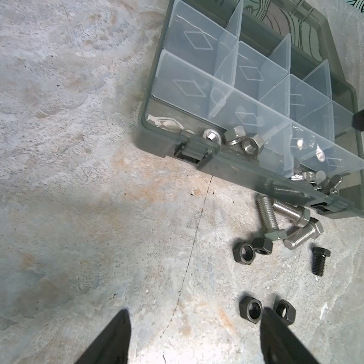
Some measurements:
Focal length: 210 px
the black screw seen at (319, 261) L/R of the gripper = right
remaining stroke from fingertips to the black screw seen at (319, 261) (mm) = 140
